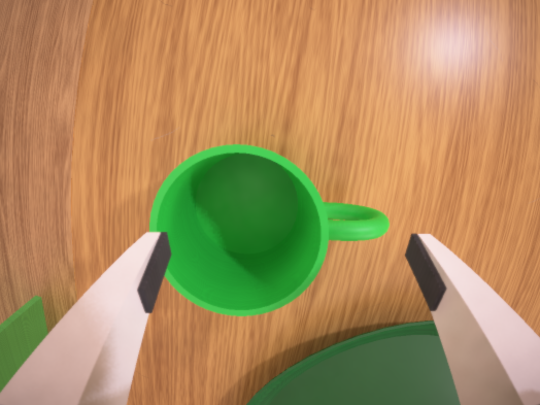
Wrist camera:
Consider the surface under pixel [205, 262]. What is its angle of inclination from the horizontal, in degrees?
85
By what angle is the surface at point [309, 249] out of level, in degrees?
86
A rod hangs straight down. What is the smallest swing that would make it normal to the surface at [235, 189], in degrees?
0
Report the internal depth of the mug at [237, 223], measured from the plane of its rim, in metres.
0.061
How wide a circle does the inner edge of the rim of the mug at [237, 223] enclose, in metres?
0.072
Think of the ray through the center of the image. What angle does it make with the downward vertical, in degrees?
13
